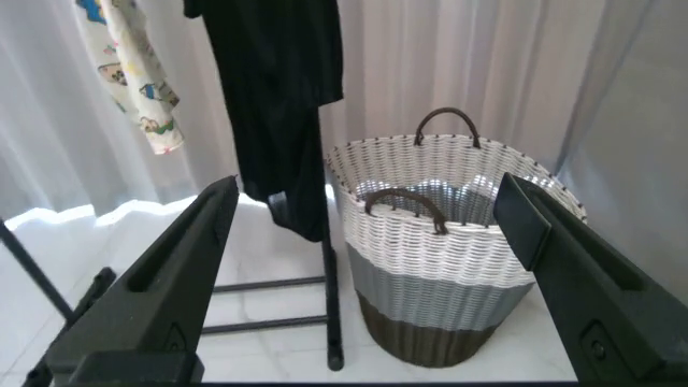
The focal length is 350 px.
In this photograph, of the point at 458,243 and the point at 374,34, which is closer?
the point at 458,243

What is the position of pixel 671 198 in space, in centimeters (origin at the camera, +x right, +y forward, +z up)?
(94.7, 97.2, -1.8)

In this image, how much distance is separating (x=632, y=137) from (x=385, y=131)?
2.644 feet

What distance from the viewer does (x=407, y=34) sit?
1129 millimetres

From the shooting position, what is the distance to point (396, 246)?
2.069 feet

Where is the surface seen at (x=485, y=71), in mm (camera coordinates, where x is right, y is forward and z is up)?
(510, 1207, 422)

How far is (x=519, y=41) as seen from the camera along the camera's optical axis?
45.23 inches

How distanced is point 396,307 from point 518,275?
0.825ft

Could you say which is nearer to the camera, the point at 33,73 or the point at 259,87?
the point at 259,87

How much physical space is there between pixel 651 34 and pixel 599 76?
0.611 ft

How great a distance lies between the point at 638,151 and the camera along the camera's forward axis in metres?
1.072

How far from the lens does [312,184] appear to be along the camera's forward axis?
2.218ft

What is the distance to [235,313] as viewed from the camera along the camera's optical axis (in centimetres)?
99.2

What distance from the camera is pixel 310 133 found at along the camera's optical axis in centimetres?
60.5

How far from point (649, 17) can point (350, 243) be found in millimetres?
1161

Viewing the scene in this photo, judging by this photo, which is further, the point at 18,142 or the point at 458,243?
the point at 18,142

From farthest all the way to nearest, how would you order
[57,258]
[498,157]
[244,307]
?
[57,258]
[244,307]
[498,157]

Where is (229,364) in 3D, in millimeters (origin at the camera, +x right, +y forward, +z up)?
(-276, 867, -434)

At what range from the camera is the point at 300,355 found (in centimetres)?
88.3

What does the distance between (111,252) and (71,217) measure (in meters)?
0.325

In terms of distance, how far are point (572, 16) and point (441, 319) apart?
1064 millimetres

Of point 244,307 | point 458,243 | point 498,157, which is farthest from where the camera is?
point 244,307

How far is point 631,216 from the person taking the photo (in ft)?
3.570
